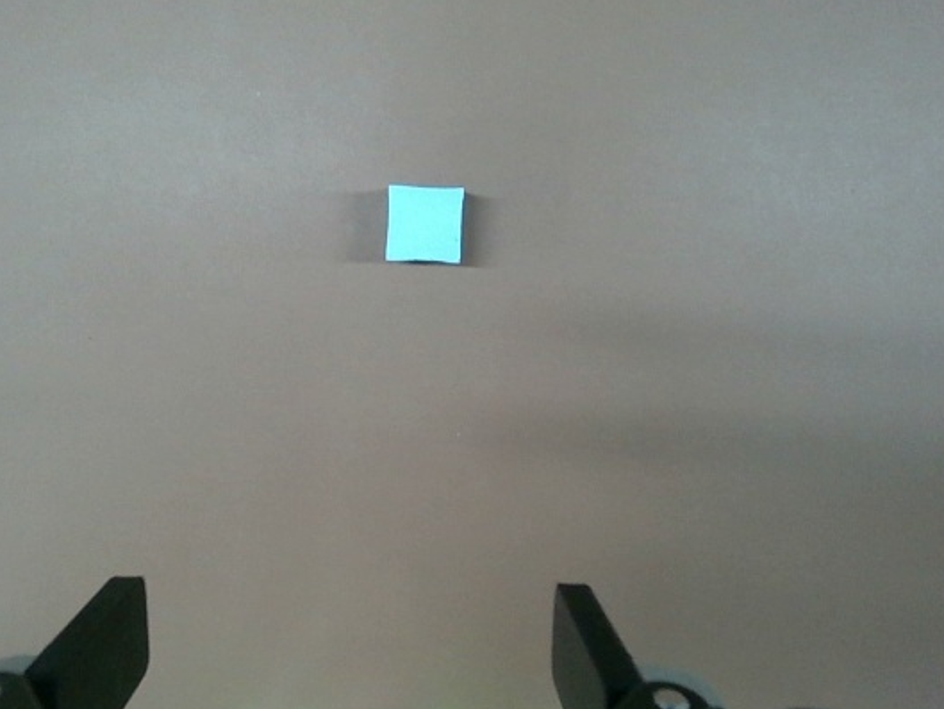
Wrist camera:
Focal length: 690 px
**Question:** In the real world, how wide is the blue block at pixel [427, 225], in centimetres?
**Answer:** ~5.9 centimetres

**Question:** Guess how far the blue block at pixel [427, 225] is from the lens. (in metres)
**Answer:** ~0.546 metres

